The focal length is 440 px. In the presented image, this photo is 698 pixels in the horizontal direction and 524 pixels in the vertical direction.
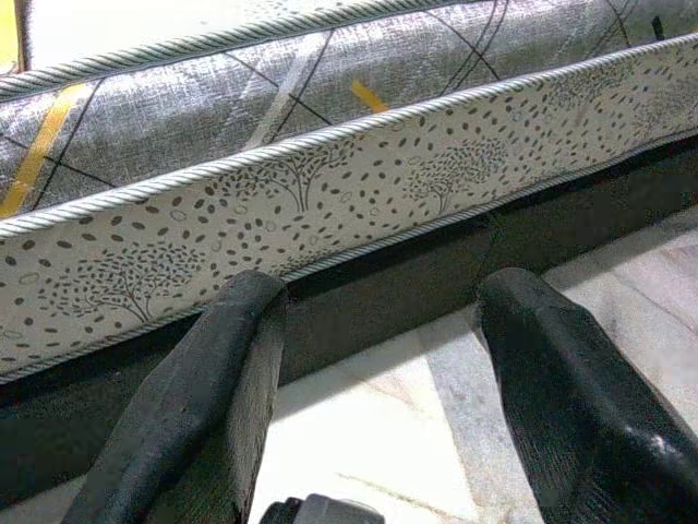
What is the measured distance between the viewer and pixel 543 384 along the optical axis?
2.79 inches

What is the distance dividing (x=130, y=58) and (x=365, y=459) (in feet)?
1.544

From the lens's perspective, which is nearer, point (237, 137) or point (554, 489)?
point (554, 489)

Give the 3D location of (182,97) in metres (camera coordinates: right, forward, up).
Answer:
(-0.096, 0.254, 0.092)

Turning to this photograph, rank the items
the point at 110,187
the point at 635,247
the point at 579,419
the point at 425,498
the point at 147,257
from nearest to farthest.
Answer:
1. the point at 579,419
2. the point at 110,187
3. the point at 147,257
4. the point at 425,498
5. the point at 635,247

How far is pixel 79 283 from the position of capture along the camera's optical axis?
0.295m

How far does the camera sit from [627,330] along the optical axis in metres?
0.664

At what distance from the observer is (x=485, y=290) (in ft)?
0.323

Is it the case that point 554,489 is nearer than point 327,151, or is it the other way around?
point 554,489

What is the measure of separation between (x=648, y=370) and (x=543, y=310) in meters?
0.687

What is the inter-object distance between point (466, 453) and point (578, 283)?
0.349 metres

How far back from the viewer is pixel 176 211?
11.27 inches

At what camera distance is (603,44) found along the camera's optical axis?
1.196ft

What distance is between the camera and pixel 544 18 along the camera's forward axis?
1.073 ft

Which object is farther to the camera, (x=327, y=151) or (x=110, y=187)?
(x=327, y=151)

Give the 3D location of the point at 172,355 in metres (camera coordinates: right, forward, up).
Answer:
(-0.026, 0.066, -0.015)

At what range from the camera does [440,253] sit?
47.7cm

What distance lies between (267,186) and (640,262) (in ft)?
2.308

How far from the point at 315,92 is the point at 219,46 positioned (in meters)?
0.062

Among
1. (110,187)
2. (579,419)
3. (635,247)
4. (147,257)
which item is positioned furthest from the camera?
(635,247)

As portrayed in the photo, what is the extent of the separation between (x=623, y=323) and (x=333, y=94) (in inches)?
23.88

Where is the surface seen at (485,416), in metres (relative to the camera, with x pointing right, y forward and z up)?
(0.173, 0.560, -0.199)

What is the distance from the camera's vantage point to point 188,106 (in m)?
0.257
